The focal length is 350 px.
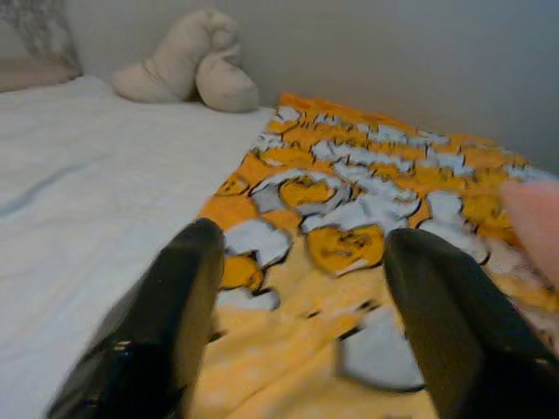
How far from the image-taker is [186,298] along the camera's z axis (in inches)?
2.50

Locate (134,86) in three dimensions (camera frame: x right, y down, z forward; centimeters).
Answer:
(-45.0, -38.1, 108.2)

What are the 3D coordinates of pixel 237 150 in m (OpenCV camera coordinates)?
(-0.098, -0.134, 0.808)

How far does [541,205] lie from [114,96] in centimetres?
114.9

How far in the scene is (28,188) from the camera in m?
0.548

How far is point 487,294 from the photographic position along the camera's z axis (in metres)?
0.065

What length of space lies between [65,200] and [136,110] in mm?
550

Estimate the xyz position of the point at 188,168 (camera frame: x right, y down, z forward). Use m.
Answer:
(-0.181, -0.081, 0.693)

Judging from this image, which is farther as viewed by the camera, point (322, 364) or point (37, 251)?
point (37, 251)

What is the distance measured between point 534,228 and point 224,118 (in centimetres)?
82.3

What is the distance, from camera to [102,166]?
0.657 m

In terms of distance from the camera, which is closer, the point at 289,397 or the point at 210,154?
the point at 289,397

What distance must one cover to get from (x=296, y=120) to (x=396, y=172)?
40.1 cm

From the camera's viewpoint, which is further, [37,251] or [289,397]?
[37,251]

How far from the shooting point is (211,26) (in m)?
1.081

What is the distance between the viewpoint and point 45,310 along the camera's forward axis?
0.345m

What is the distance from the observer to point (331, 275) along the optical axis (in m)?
0.420

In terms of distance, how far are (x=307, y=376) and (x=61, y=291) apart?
0.938 feet

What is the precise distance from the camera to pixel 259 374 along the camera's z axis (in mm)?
239

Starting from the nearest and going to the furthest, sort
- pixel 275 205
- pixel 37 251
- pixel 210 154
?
pixel 37 251, pixel 275 205, pixel 210 154

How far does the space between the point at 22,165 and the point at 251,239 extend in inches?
18.14

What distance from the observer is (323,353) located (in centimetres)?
24.0

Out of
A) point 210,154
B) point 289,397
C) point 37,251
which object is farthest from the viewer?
point 210,154
